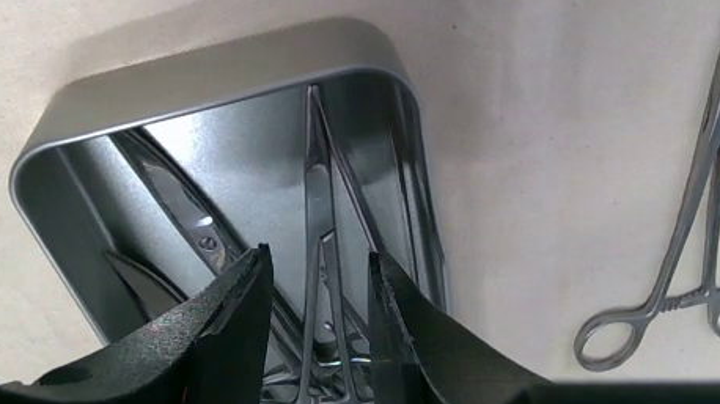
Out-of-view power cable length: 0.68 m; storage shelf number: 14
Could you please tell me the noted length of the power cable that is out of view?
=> The power cable's noted length is 0.68 m.
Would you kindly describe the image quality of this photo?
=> The image is somewhat soft and grainy, though the main objects are still easy to make out.
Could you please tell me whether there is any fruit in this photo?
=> No, there isn't.
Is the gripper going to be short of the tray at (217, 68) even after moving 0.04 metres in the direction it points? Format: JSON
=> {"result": false}
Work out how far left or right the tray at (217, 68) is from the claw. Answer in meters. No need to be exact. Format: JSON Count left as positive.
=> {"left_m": 0.02}
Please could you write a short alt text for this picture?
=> A gripper reaches over metal surgical-style instruments in a metal tray, with another instrument lying on the pale surface to the right.
